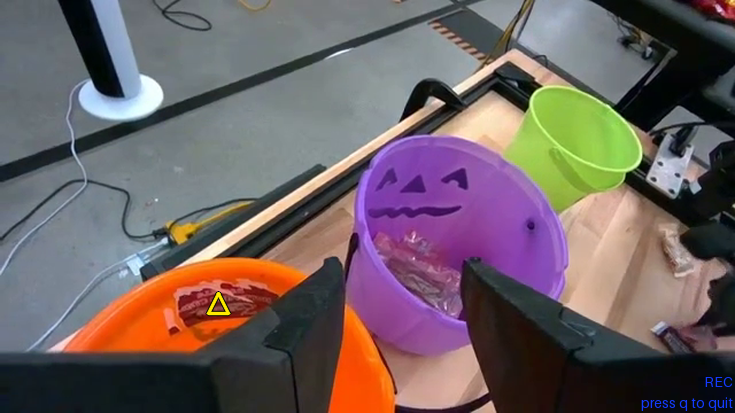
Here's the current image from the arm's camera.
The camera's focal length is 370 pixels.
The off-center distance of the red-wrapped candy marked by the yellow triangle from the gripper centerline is eleven centimetres to the left.
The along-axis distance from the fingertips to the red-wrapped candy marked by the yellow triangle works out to eleven centimetres.
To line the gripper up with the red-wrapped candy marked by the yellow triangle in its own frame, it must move eight centimetres down.
